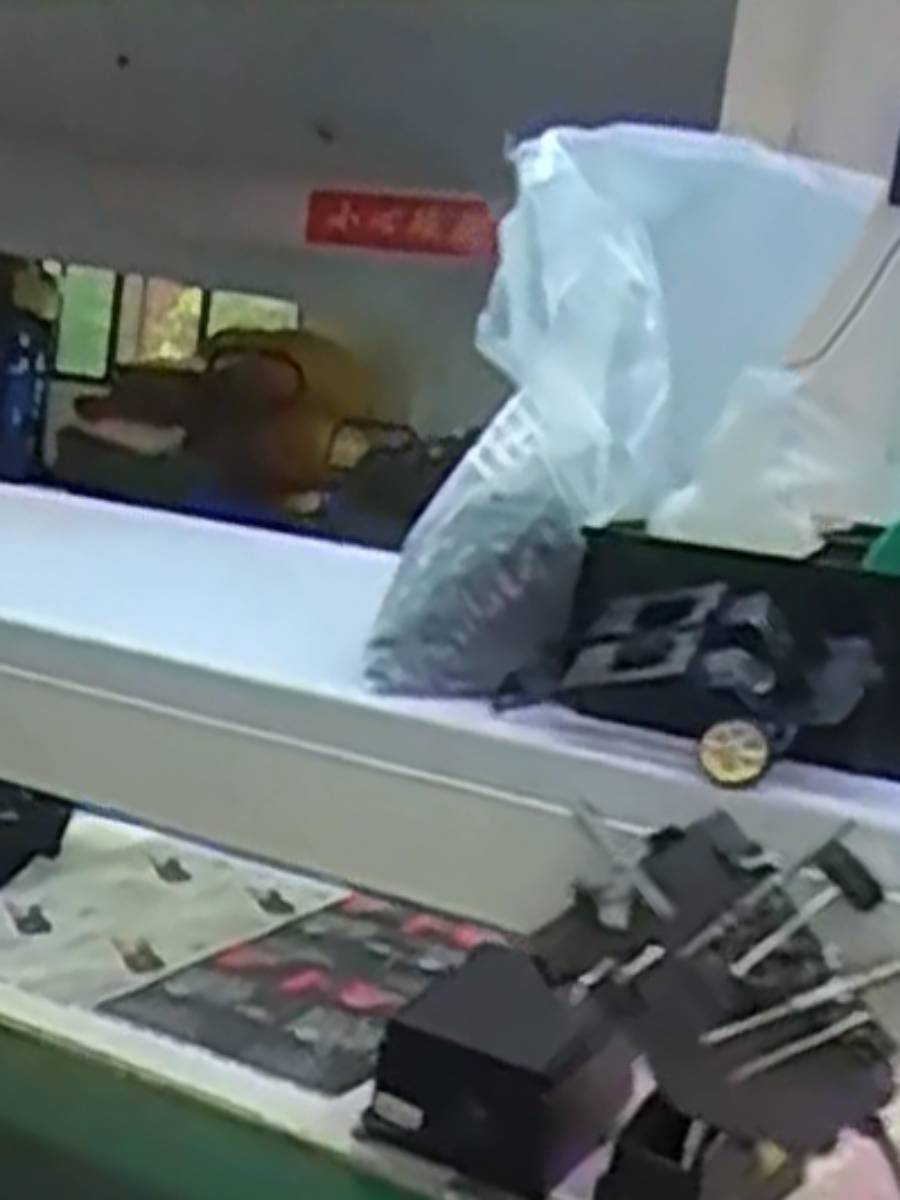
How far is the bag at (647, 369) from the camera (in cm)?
53.1
